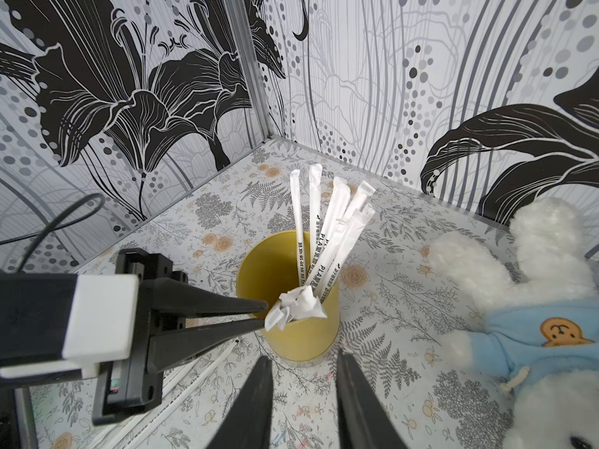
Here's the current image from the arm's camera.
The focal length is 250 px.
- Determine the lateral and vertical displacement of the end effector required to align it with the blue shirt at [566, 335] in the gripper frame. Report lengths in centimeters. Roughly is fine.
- right: 26 centimeters, then down: 12 centimeters
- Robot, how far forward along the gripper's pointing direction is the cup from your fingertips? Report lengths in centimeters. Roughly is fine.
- 21 centimeters
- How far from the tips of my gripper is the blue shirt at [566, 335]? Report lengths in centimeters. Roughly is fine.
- 32 centimeters
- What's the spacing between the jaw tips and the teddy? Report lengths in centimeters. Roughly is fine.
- 31 centimeters
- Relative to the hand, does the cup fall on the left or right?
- left
